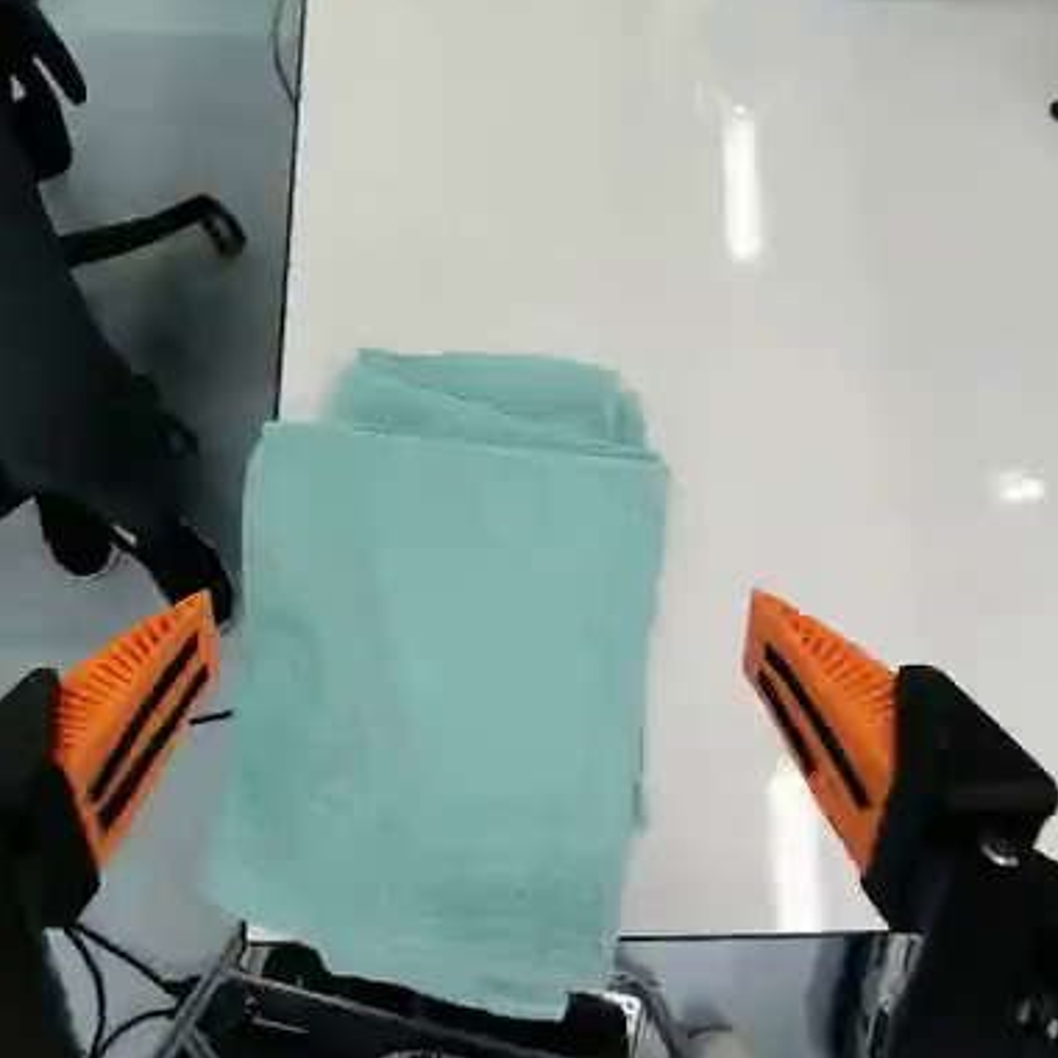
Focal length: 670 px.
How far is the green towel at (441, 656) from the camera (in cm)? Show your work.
Real size ≈ 27.9 cm
Edges: (409, 983), (472, 354)
Size in pixels = √((472 − 409)² + (983 − 354)²) = 632 px
Depth = focal length × real size ÷ size in pixels = 670 × 27.9 ÷ 632 = 29.6 cm
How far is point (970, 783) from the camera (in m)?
0.100
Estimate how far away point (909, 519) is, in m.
0.333
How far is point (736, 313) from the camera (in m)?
0.355
